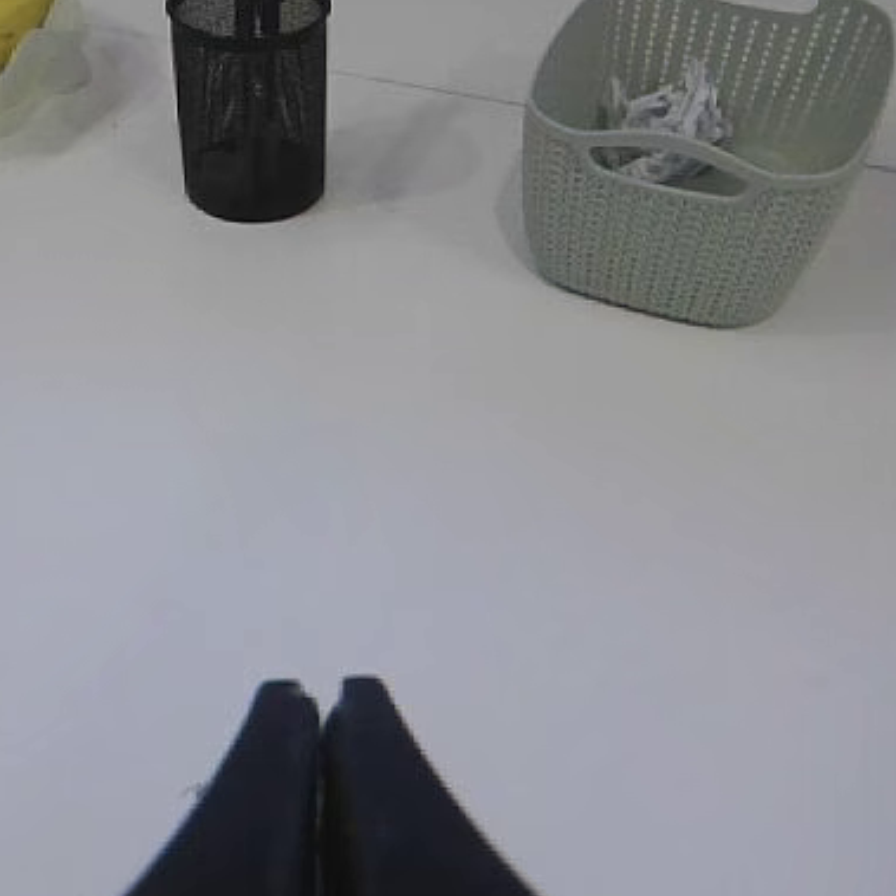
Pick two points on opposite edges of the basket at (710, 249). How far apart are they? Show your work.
True size ≈ 15.7 cm
Edges: (535, 79), (849, 183)
Size in pixels = sqrt((849 - 535)^2 + (183 - 79)^2) = 331 px
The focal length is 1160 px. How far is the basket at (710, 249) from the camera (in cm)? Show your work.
Depth = focal length * true size / size in pixels = 1160 * 15.7 / 331 = 55.0 cm
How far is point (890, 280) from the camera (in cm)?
58.6
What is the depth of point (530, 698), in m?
0.409
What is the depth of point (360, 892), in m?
0.080
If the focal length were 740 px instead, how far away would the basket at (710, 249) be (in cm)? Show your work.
Depth = focal length * true size / size in pixels = 740 * 15.7 / 331 = 35.1 cm
